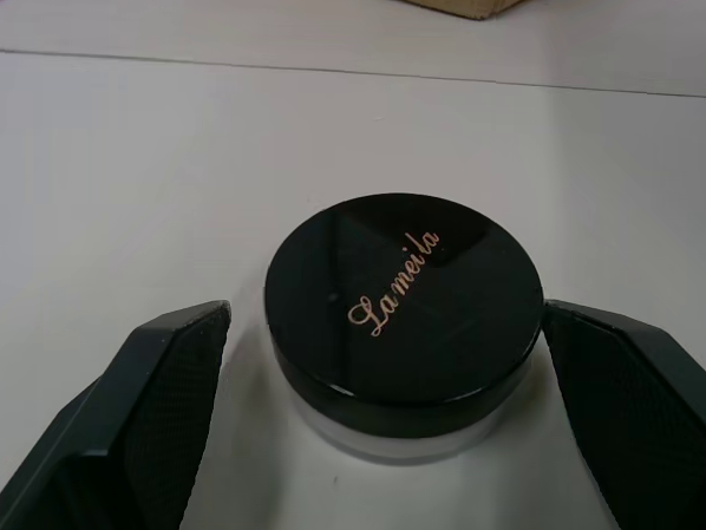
Query: Report the depth value at the round black-lidded compact @ (x=403, y=305).
Result: about 0.083 m
Query: distance from camera to the surface at (x=247, y=485)?
Result: about 0.089 m
Query: Which one is closer to the lens, the surface at (x=168, y=361) or the surface at (x=301, y=485), in this image?
Result: the surface at (x=168, y=361)
Query: How far away from the viewer does the surface at (x=420, y=353) sit?
Result: about 0.077 m
Query: Find the depth of the surface at (x=194, y=359).
Result: about 0.078 m
Query: The surface at (x=178, y=512) is it farther from camera than the surface at (x=401, y=183)?
Result: nope
